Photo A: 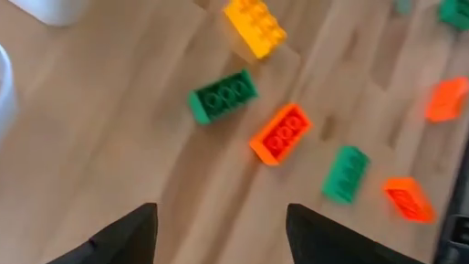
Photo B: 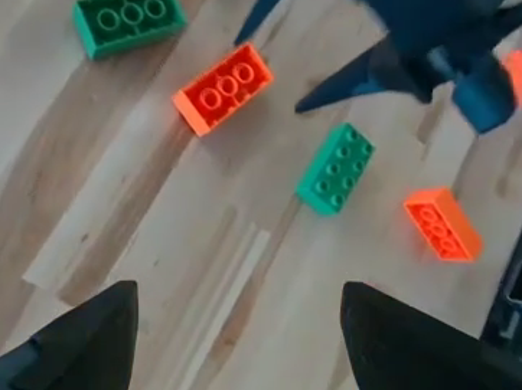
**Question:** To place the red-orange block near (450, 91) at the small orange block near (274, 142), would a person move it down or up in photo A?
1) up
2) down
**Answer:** 2

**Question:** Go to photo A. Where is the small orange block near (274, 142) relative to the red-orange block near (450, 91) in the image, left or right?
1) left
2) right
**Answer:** 1

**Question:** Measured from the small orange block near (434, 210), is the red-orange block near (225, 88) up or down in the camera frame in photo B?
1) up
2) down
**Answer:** 1

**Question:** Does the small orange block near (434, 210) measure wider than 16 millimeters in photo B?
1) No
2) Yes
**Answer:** 2

